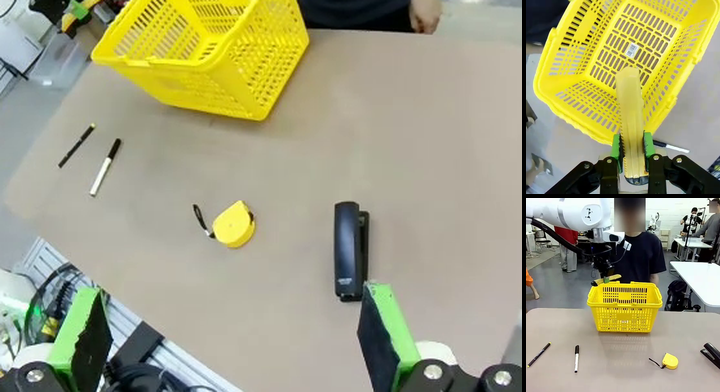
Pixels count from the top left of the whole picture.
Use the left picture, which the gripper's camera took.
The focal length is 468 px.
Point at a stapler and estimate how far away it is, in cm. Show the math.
Position in the image: (348, 247)
Endpoints: (351, 202), (351, 300)
Span in the image = 300 - 202 = 98 px
Actual span ≈ 11.8 cm
Depth = focal length × actual span / span in the image = 468 × 11.8 / 98 = 56.4 cm
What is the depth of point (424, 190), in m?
0.563
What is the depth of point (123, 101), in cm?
107.5
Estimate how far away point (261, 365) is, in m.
0.546
